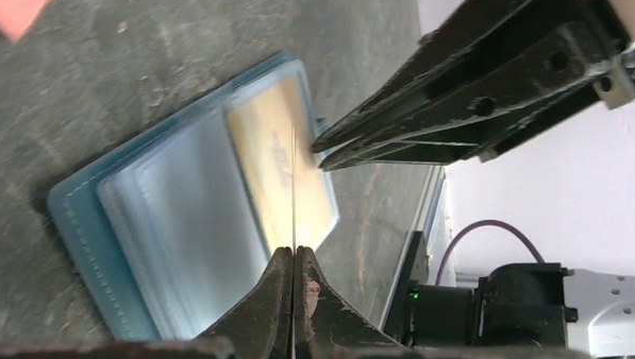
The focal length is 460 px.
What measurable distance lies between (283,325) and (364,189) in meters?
0.286

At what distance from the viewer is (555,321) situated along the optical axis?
376mm

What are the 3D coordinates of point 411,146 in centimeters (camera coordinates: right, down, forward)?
(5.0, -1.8, 24.9)

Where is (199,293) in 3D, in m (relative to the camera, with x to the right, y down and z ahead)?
(-0.042, 0.041, 0.162)

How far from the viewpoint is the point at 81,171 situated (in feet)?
0.419

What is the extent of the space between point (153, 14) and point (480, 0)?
0.131m

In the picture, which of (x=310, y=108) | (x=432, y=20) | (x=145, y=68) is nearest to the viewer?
(x=145, y=68)

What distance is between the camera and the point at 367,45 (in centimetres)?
37.9

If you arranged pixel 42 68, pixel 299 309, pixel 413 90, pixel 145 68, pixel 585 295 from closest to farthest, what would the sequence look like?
pixel 299 309
pixel 42 68
pixel 145 68
pixel 413 90
pixel 585 295

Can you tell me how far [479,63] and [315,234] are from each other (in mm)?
115

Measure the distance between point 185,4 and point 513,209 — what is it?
657 millimetres

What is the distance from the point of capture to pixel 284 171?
21.7 cm

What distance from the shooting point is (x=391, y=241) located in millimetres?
442

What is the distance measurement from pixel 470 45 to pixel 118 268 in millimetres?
166

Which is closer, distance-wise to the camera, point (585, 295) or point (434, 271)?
point (585, 295)

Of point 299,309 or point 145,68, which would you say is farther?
point 145,68

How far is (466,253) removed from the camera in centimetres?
78.1

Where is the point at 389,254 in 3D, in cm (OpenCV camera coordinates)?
(6.8, 7.1, 43.6)

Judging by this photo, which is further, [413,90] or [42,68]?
[413,90]

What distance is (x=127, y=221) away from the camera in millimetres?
134

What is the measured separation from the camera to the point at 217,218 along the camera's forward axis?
17.2cm

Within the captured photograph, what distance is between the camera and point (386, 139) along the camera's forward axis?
0.719ft

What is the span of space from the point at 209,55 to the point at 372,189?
229 mm
